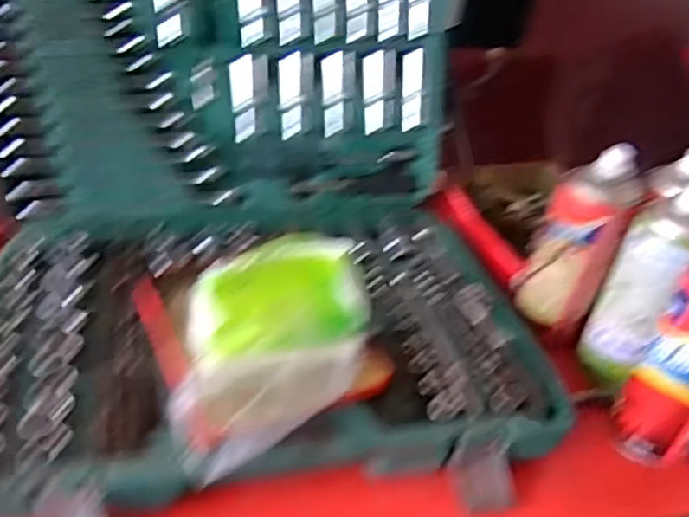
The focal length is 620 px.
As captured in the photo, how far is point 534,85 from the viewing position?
2.28 meters

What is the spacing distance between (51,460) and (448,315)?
13.81 inches

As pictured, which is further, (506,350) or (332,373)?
(506,350)

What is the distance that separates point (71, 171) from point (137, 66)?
0.12 metres

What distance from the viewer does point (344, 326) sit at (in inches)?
18.09

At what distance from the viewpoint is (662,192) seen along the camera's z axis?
0.53 metres

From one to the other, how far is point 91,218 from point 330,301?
0.998ft

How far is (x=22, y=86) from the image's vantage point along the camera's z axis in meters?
0.60

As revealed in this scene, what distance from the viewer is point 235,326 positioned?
0.44m

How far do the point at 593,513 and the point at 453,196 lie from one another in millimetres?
386

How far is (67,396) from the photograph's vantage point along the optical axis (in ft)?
1.42

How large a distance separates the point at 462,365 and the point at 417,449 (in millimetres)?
100

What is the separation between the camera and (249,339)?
1.456ft

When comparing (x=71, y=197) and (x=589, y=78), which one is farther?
(x=589, y=78)

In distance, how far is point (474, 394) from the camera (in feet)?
1.61

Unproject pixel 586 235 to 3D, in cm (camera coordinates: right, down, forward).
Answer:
(19.6, -1.6, 53.9)

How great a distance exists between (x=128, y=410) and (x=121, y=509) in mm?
73

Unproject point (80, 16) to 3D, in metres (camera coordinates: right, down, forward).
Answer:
(-0.251, -0.226, 0.593)

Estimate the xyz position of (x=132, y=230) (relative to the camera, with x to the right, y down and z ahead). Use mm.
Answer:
(-220, -27, 624)

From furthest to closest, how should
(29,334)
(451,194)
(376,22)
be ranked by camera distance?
(451,194), (376,22), (29,334)

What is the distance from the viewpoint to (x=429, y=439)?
444 mm

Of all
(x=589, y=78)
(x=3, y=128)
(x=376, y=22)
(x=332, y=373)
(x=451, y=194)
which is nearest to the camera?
(x=332, y=373)

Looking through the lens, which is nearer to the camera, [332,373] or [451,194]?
[332,373]
